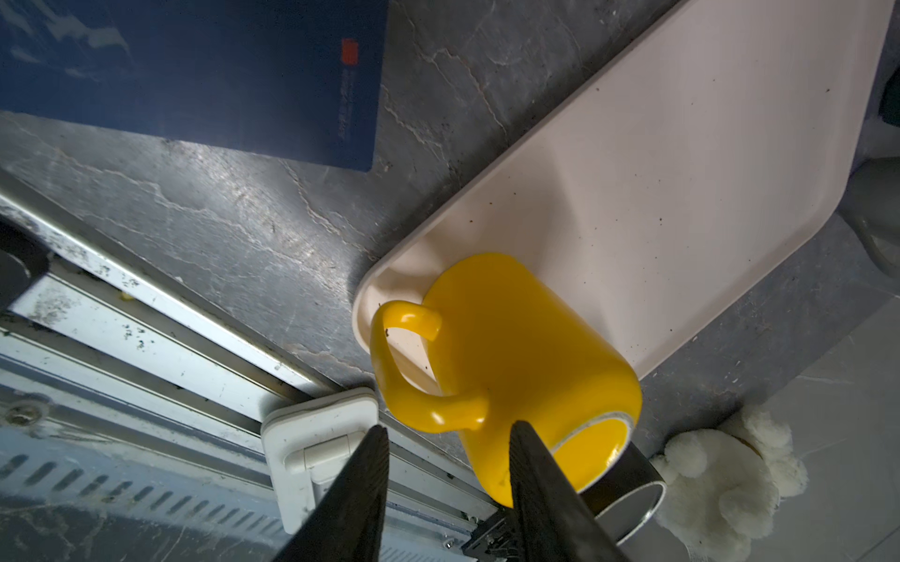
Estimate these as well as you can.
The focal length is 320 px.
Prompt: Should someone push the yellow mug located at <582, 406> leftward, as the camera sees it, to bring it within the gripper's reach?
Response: yes

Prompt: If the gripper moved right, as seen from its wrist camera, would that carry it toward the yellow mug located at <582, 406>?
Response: yes

